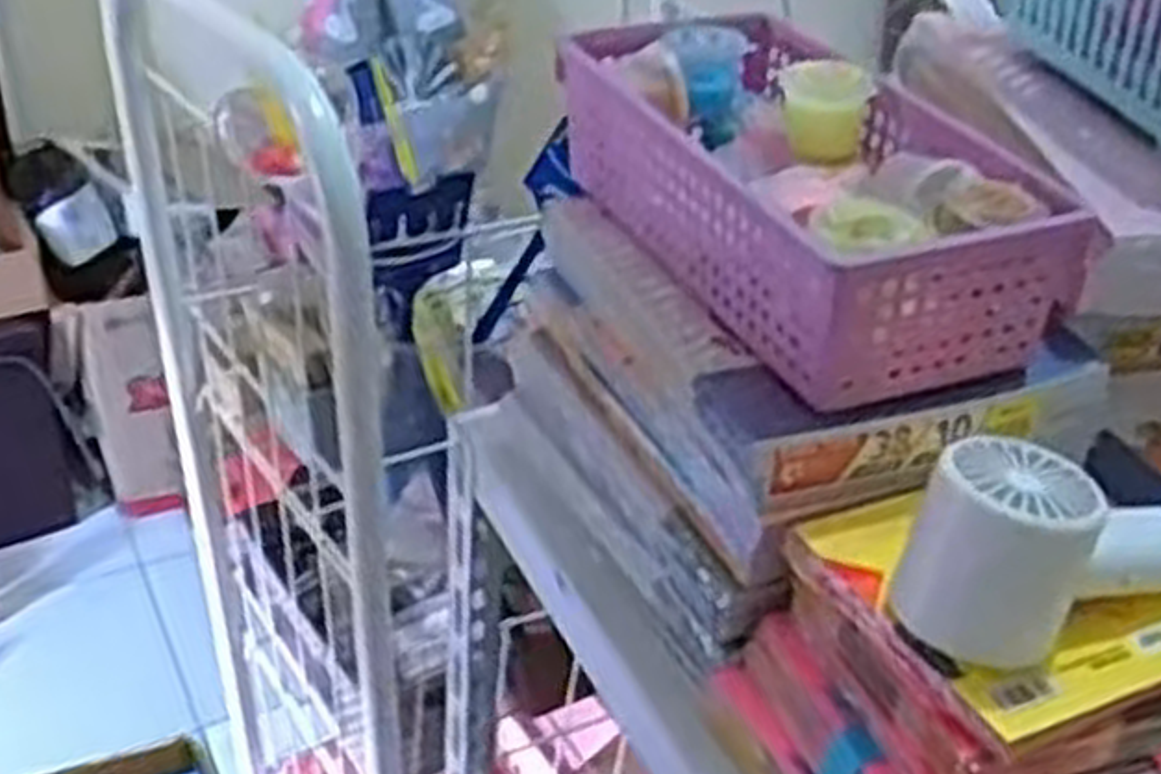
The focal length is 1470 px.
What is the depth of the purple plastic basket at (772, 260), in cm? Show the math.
Endpoints: (557, 46), (1035, 351)
True span ≈ 24.0 cm
Span in the image = sqrt((1035 - 557)^2 + (351 - 46)^2) = 567 px
Distance from the camera = focal length * true span / span in the image = 1470 * 24.0 / 567 = 62.2 cm
